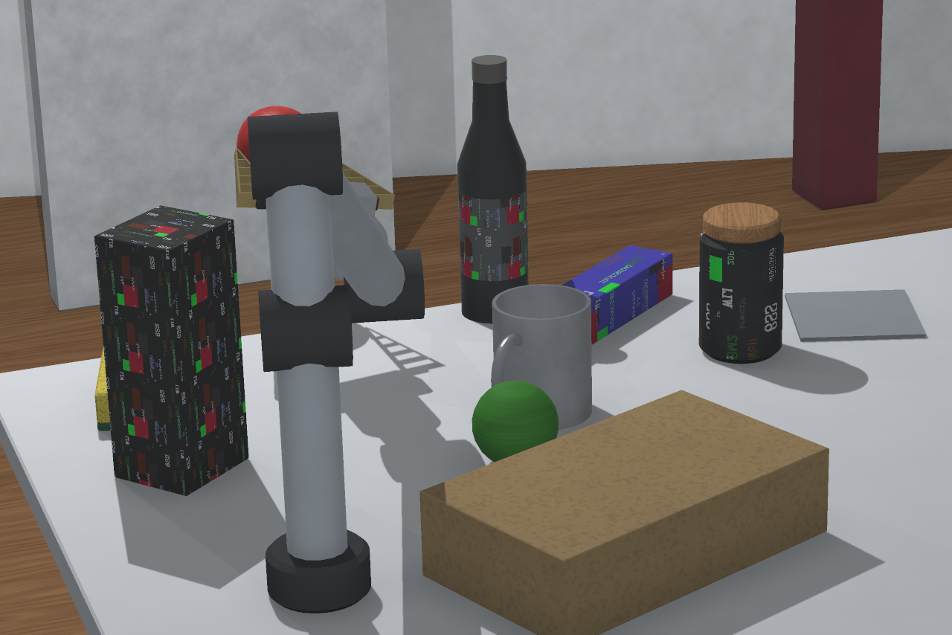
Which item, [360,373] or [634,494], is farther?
[360,373]

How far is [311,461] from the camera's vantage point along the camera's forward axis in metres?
1.765

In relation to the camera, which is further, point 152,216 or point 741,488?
point 152,216

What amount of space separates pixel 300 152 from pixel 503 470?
0.947 feet

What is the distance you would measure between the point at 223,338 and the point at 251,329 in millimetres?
2156

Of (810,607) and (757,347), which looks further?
(757,347)

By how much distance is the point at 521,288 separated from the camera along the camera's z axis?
2103mm

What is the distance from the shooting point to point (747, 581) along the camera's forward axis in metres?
1.822

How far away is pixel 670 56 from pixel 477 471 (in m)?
3.013

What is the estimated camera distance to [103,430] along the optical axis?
209.2cm

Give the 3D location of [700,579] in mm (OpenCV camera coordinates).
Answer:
(156, 182, 1811)

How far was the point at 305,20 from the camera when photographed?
4193 mm

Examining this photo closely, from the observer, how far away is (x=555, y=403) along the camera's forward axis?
2.063 m

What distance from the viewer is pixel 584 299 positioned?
208.2 cm

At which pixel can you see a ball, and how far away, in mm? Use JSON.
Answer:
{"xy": [513, 419], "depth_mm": 1970}

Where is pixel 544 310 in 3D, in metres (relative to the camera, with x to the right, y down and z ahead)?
(0.056, -0.006, 2.114)

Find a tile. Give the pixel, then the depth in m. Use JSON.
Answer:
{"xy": [854, 315], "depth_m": 2.274}

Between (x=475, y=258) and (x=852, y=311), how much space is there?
333 millimetres

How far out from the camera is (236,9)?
414.7cm
